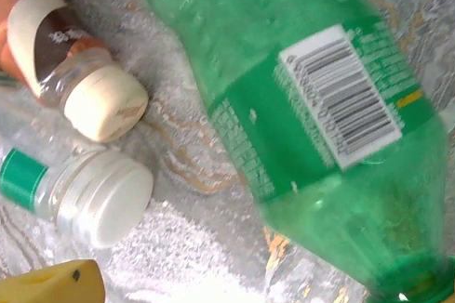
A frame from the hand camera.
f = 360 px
> Where would you grab the brown bottle at [56, 43], its left or right side, to pull it in toward the middle of the image?
right
> Which is nearer the left edge of the frame, the brown bottle at [56, 43] or the green bottle at [302, 90]?
the brown bottle
> If the photo were a map with north at the top, would the brown bottle at [56, 43] be south of the green bottle at [302, 90]?
no
> If this image were a map with north pointing up, which of the green bottle at [302, 90] or the brown bottle at [56, 43] would lie further north?
the brown bottle
